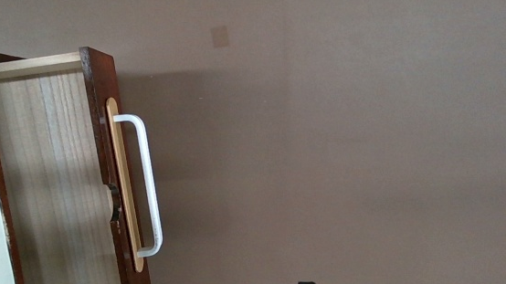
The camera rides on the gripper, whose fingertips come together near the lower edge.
[INFO] the white bar handle located at (151,191) left-right relation to gripper: Left
[INFO] the white bar handle located at (151,191) ahead of fingertips along the gripper's axis: 23.8 centimetres
